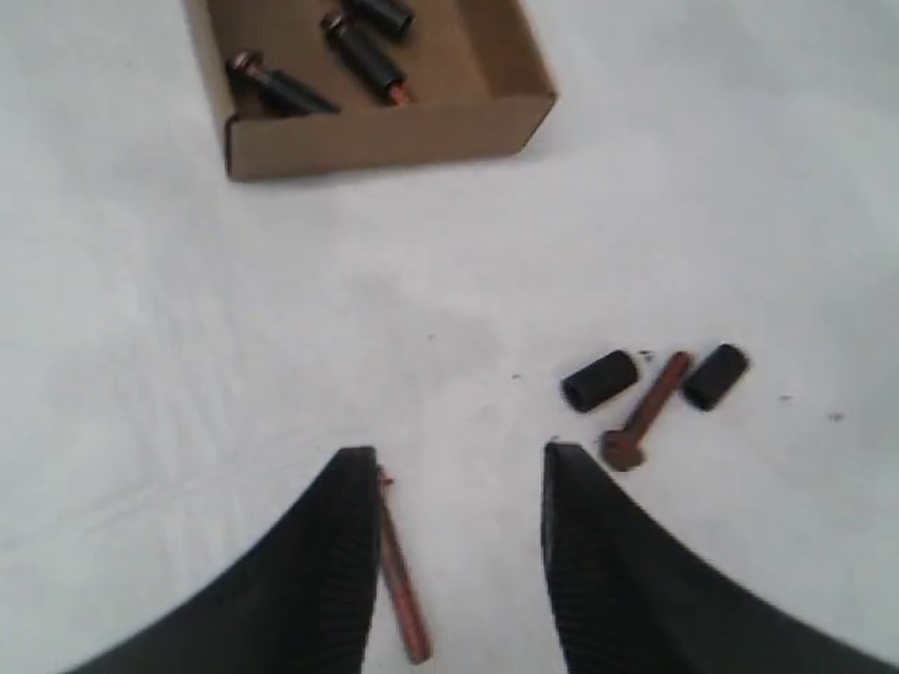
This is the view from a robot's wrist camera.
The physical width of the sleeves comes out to 2 centimeters.
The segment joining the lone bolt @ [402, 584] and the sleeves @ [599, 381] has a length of 12 centimeters.
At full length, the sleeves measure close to 4 centimeters.
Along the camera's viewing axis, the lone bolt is 27 centimeters out.
